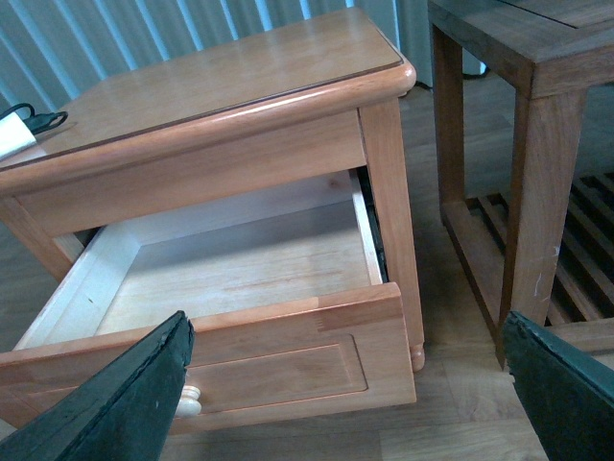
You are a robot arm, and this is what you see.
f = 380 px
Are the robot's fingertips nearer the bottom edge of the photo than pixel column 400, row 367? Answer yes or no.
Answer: No
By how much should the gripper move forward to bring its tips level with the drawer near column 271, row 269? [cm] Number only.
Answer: 31.1
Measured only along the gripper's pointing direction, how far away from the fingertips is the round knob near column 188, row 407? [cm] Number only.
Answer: 11.9
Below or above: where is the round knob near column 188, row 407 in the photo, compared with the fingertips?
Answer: Below
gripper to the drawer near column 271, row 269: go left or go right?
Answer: left
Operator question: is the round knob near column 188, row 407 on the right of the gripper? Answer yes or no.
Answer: No
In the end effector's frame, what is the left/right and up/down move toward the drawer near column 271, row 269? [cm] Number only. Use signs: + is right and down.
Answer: [-5.3, 20.3]
